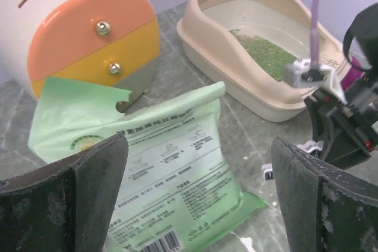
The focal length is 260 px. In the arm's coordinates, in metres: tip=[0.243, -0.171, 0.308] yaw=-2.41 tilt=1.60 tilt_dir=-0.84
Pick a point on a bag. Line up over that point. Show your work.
Bag: pixel (165, 162)
Spot straight below the gripper: (190, 242)
Gap right in the picture ≈ -0.039 m
Gap up in the picture ≈ 0.087 m
Picture right, in the arm's axes = (cos(yaw), sin(yaw)) = (cos(-2.41), sin(-2.41)) = (-0.744, -0.668)
Picture up, in the arm's axes = (-sin(yaw), cos(yaw)) = (0.668, -0.744)
Move = gap right × picture right + gap up × picture up = -0.039 × (-0.744, -0.668) + 0.087 × (0.668, -0.744) = (0.087, -0.039) m
Target = tip + move = (0.243, -0.171) + (0.087, -0.039) = (0.330, -0.210) m
Distance to move = √(0.087² + (-0.039)²) = 0.095 m
Lined up to begin with (within 0.02 m)? 0.095 ≥ 0.02, so no
